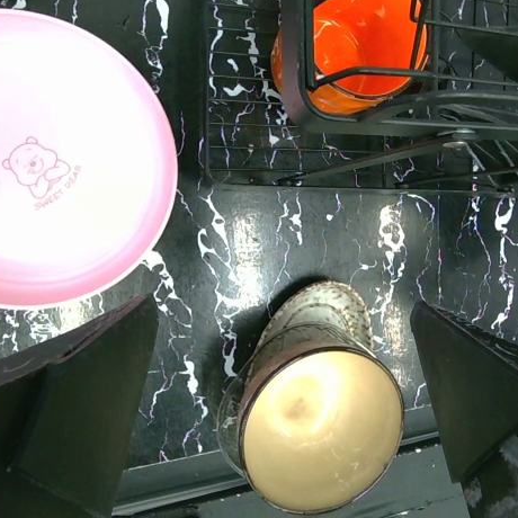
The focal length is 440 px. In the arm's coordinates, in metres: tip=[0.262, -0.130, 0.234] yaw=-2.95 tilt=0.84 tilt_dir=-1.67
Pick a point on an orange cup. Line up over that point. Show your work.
Orange cup: at (365, 27)
Going straight down, the gripper lands at: (207, 256)
Error right in the image ≈ 0.110 m
Error up in the image ≈ 0.175 m
Image right, in the arm's axes = (cos(yaw), sin(yaw)) = (cos(-2.95), sin(-2.95)) = (-0.982, -0.190)
Image up, in the arm's axes = (-sin(yaw), cos(yaw)) = (0.190, -0.982)
Move = error right × image right + error up × image up = 0.110 × (-0.982, -0.190) + 0.175 × (0.190, -0.982) = (-0.075, -0.193) m
Goal = tip + move = (0.262, -0.130) + (-0.075, -0.193) = (0.187, -0.323) m
Distance to move = √((-0.075)² + (-0.193)²) = 0.207 m
Lined up before the move (within 0.02 m)? 0.207 ≥ 0.02, so no
